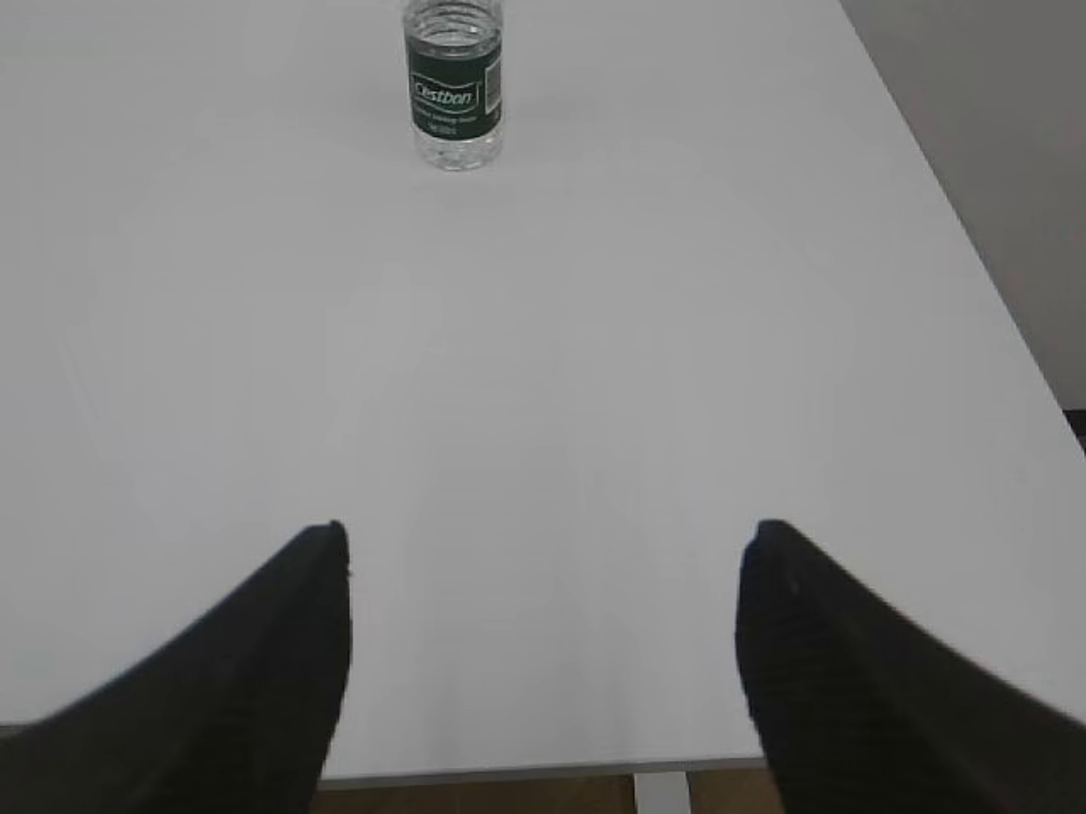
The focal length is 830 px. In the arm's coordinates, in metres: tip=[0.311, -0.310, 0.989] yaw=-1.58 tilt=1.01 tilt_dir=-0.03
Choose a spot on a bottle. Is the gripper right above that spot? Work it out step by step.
Bottle: pixel (453, 34)
Where the gripper would land: (504, 784)
Gap right in the image ≈ -0.034 m
Gap up in the image ≈ 0.378 m
Image right, in the arm's axes = (cos(yaw), sin(yaw)) = (cos(-1.58), sin(-1.58)) = (-0.009, -1.000)
Image up, in the arm's axes = (-sin(yaw), cos(yaw)) = (1.000, -0.009)
Move = gap right * image right + gap up * image up = -0.034 * (-0.009, -1.000) + 0.378 * (1.000, -0.009) = (0.378, 0.031) m
Goal = tip + move = (0.311, -0.310) + (0.378, 0.031) = (0.689, -0.279) m
Length of the move = sqrt(0.378^2 + 0.031^2) = 0.379 m
Lined up (within 0.02 m)? 0.379 >= 0.02, so no
